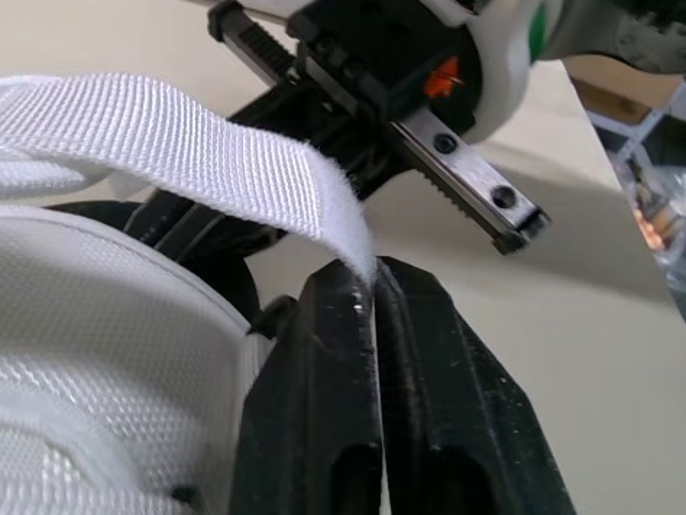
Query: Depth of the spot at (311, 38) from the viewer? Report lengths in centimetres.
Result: 13.6 centimetres.
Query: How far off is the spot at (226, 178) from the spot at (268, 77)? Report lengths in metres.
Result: 0.105 metres.
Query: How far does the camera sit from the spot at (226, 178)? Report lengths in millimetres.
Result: 80 millimetres.
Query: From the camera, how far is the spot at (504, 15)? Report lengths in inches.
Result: 5.6 inches.
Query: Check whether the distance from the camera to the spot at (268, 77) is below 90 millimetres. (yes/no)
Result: No.
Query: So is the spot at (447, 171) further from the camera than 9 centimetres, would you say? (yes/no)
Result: Yes.
